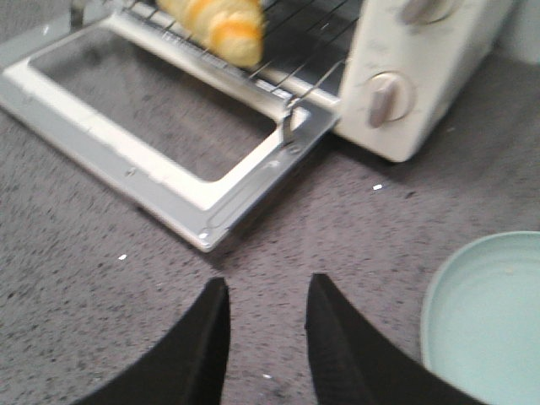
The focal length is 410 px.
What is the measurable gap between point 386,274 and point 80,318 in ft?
0.670

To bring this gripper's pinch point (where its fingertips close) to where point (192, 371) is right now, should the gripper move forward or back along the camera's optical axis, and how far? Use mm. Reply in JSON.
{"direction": "back", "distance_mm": 47}

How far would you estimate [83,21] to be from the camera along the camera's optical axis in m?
0.407

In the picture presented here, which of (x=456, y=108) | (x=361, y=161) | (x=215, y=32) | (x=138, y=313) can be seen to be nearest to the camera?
(x=138, y=313)

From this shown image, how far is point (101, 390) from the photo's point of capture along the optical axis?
0.214 feet

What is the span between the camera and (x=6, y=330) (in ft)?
0.811

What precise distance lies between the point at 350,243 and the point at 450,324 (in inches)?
3.33

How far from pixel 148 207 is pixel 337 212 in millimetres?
145

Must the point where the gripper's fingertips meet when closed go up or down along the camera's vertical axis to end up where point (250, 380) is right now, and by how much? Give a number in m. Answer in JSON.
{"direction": "down", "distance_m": 0.077}

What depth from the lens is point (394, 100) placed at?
29.4 cm

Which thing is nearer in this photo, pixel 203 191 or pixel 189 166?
pixel 203 191

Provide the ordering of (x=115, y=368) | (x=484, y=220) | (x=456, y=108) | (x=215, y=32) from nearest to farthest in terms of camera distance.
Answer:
1. (x=115, y=368)
2. (x=215, y=32)
3. (x=484, y=220)
4. (x=456, y=108)

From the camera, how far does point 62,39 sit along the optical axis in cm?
40.6

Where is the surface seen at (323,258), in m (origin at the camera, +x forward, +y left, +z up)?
(0.301, -0.037, -0.047)

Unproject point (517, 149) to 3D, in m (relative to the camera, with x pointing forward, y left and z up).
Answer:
(0.407, -0.238, 0.043)

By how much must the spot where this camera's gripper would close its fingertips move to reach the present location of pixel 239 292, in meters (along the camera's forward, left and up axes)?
(0.160, 0.024, -0.034)

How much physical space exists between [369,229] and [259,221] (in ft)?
0.282

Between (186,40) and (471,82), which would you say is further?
(471,82)

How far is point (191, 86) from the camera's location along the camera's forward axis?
41.8cm

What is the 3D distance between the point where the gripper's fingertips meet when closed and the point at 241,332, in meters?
0.154

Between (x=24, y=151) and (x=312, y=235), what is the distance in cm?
24.5

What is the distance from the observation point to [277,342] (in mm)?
257

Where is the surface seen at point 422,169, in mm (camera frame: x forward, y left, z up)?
(375, -135, 22)

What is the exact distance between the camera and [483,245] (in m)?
0.290

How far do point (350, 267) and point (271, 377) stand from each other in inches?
3.80

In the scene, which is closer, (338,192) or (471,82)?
(338,192)

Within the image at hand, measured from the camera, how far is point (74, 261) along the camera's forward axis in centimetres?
28.1
